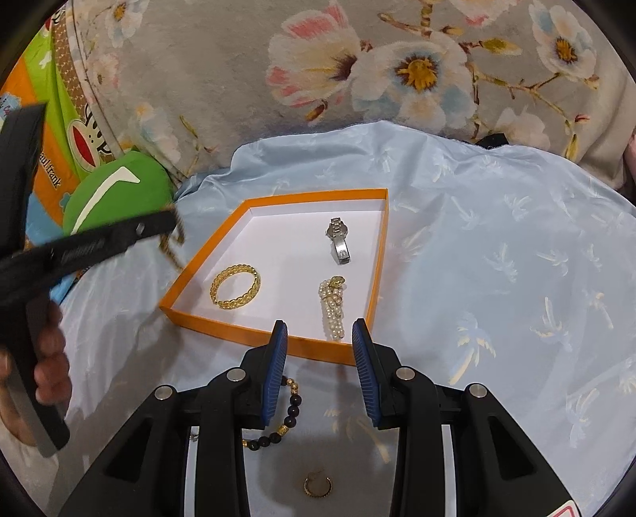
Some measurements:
What's the depth of the point at 420,259 in this frame (cm)? Spell it out. Answer: twenty-two centimetres
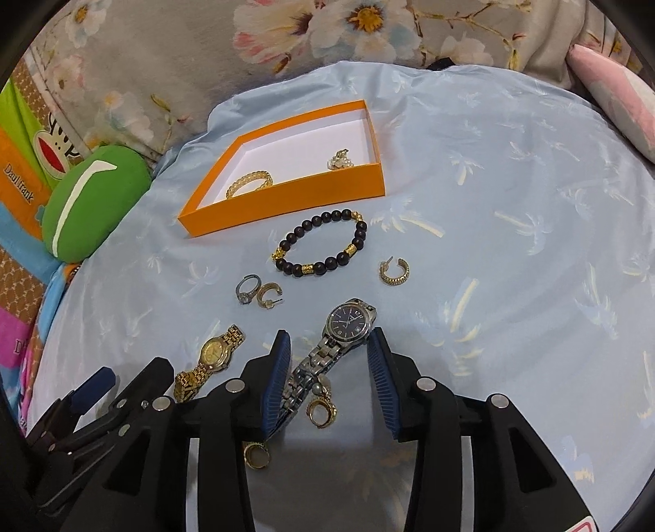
What's the depth of the point at 523,385 in this frame (cm)? Spell it out. Answer: nine centimetres
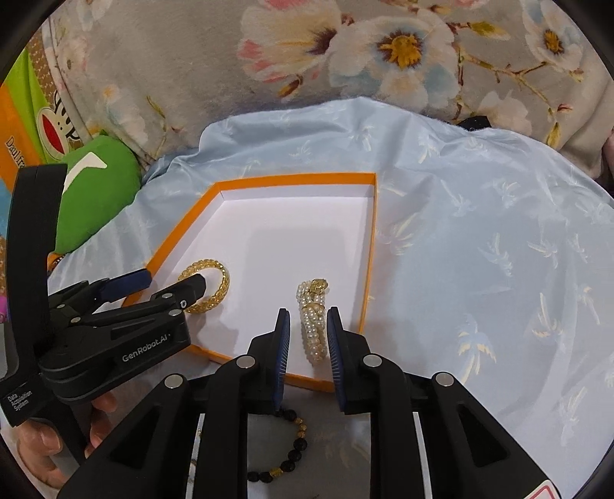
What's the depth of the point at 202,175 in this frame (cm)? Spell it out. Answer: thirty-six centimetres
